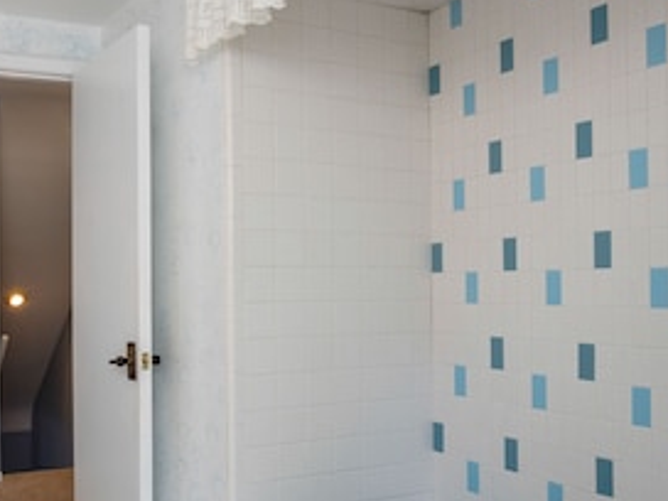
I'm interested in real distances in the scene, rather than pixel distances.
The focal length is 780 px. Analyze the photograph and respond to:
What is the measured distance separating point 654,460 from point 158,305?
5.07ft

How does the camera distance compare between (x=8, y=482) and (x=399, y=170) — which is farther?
(x=8, y=482)

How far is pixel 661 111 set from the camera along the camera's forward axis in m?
2.25

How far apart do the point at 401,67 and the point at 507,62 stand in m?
0.36

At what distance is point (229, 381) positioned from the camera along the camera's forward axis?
7.58 feet

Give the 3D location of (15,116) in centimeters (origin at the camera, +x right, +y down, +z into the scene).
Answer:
(-184, -79, 428)

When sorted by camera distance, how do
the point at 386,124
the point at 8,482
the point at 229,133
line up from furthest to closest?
the point at 8,482 → the point at 386,124 → the point at 229,133

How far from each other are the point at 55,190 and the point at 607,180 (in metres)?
3.55

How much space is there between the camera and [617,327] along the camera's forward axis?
2330mm

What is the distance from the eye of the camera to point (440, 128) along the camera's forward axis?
9.38 feet

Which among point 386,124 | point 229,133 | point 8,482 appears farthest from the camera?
point 8,482

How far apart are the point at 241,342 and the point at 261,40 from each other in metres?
0.93

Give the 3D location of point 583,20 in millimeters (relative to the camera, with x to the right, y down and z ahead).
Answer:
(671, -643, 2432)

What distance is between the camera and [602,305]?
237 centimetres

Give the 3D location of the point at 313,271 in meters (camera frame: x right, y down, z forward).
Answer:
(-0.08, 0.07, 2.52)

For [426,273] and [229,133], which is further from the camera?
[426,273]

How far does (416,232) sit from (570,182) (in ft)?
1.80

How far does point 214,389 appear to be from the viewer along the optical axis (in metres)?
2.38

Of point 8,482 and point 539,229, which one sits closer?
point 539,229

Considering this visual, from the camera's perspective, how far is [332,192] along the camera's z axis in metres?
2.60

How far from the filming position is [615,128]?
2.35 m

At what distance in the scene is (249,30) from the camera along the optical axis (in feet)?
7.91

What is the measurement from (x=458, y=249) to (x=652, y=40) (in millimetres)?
848
